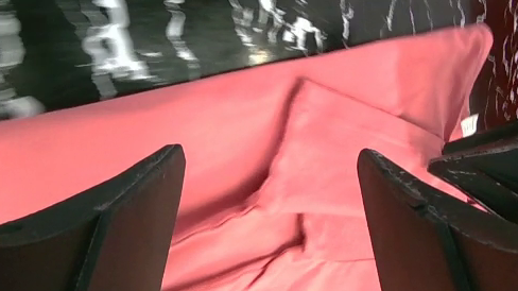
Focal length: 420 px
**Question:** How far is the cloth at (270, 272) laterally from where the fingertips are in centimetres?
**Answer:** Left 0.2 cm.

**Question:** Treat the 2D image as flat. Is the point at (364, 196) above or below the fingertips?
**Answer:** Below.

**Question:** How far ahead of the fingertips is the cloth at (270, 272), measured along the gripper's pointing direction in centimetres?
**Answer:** 1.7 cm.

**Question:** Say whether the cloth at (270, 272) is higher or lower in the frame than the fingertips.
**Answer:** Lower.

